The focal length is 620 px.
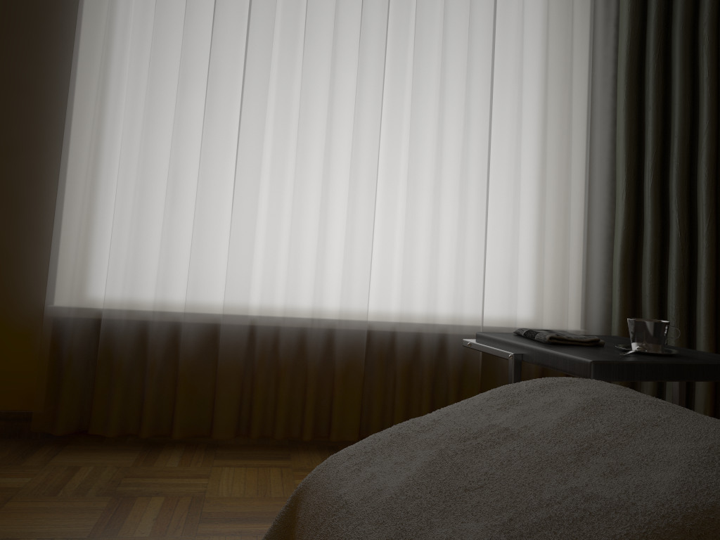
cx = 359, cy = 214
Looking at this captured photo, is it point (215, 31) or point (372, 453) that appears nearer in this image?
point (372, 453)

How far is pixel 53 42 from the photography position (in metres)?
2.35

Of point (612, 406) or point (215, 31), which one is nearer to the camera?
point (612, 406)

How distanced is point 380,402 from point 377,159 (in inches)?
36.6

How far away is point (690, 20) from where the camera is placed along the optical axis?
2.38 meters

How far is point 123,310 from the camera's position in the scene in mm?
2208

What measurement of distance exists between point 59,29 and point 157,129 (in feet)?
1.79

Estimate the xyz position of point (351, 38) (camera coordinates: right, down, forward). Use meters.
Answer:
(-0.03, -0.70, 2.46)

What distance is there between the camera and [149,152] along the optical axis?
2284 millimetres

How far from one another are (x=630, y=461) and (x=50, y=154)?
2.23 metres

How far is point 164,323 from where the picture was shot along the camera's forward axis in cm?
225

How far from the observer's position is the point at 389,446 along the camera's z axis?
1.00 m

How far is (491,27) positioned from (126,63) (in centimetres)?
144

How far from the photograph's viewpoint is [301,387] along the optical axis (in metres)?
2.33

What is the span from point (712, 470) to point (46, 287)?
2.15 m

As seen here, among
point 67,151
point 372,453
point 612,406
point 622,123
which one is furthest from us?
point 622,123

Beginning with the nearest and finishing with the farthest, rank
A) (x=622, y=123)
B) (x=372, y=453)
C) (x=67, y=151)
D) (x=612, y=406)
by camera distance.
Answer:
(x=612, y=406) < (x=372, y=453) < (x=67, y=151) < (x=622, y=123)

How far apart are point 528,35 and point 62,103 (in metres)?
1.86

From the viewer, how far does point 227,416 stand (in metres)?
2.24

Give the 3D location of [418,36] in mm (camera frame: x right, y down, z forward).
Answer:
(231, -706, 2473)

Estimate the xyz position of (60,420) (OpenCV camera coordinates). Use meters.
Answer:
(-1.04, 0.71, 2.15)

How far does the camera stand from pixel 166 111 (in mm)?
2329

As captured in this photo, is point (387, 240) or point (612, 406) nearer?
point (612, 406)
